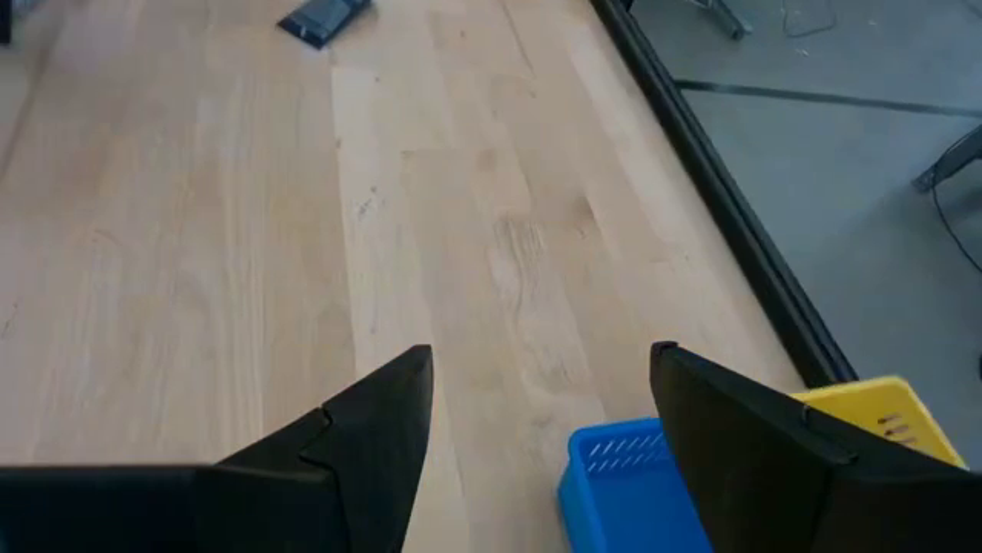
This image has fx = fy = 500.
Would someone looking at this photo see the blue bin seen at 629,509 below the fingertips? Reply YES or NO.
YES.
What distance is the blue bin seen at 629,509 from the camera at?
From the lens, the blue bin seen at 629,509 is about 0.263 m away.
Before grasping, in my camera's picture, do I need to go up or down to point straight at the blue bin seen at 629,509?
To line up on the blue bin seen at 629,509, the camera view shows the gripper should go down.
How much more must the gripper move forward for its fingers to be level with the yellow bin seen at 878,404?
Looking down the gripper's axis, the fingertips are behind the yellow bin seen at 878,404 by 0.152 m.
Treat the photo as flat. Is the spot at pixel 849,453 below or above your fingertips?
The spot at pixel 849,453 appears below the fingertips in the photo.
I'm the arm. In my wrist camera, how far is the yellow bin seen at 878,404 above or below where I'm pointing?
The gripper-frame vertical offset from the gripper line to the yellow bin seen at 878,404 comes out to 0.117 m down.
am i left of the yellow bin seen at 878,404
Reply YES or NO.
YES
